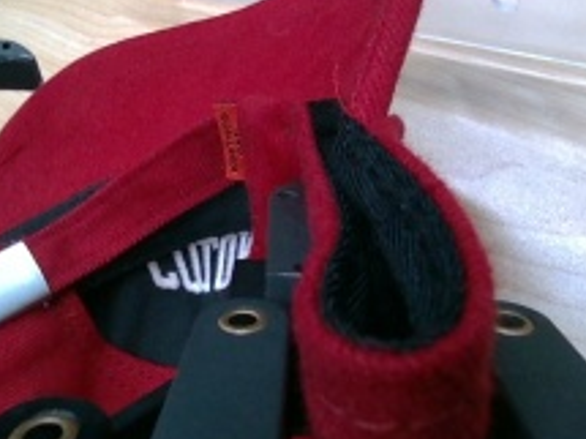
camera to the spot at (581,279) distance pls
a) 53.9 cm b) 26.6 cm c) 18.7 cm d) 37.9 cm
c
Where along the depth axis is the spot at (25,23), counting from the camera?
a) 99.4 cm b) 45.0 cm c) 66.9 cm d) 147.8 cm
b
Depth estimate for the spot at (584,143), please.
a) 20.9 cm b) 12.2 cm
a
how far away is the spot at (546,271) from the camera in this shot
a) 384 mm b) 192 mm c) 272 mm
b
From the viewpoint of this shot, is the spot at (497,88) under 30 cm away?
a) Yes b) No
a
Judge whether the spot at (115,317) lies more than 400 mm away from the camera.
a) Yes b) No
b
